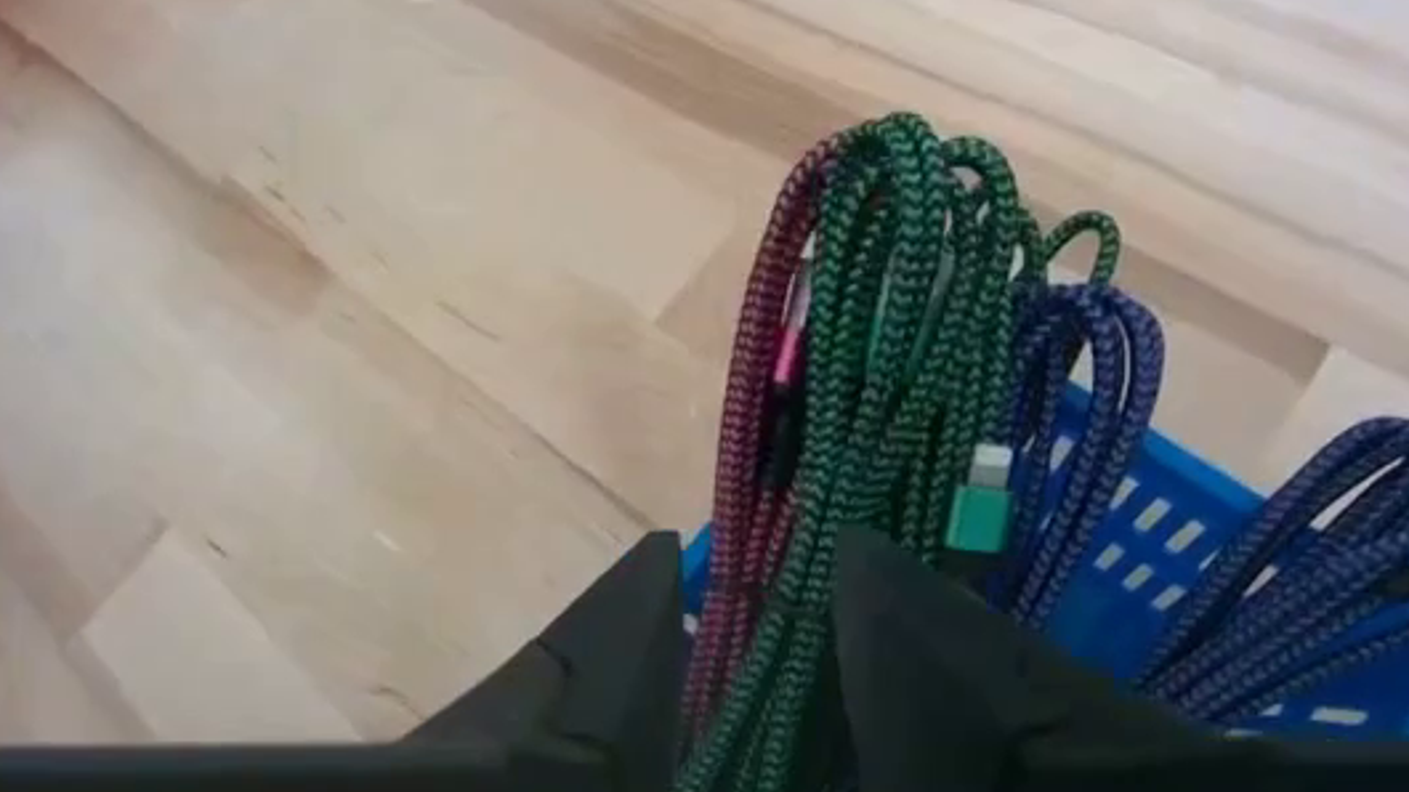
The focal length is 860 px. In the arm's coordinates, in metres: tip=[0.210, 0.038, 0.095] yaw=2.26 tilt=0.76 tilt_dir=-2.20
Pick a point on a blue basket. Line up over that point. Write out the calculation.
Blue basket: pixel (1181, 503)
Spot straight below the gripper: (792, 601)
Gap right in the picture: about 0.067 m
Gap up in the picture: about 0.019 m
Picture right, in the arm's axes = (cos(yaw), sin(yaw)) = (cos(2.26), sin(2.26)) = (-0.636, 0.772)
Picture up, in the arm's axes = (-sin(yaw), cos(yaw)) = (-0.772, -0.636)
Move = gap right * picture right + gap up * picture up = 0.067 * (-0.636, 0.772) + 0.019 * (-0.772, -0.636) = (-0.057, 0.040) m
Target = tip + move = (0.210, 0.038) + (-0.057, 0.040) = (0.153, 0.078) m
Length of the move = sqrt((-0.057)^2 + 0.040^2) = 0.070 m
Already lined up (within 0.02 m)? 0.070 >= 0.02, so no
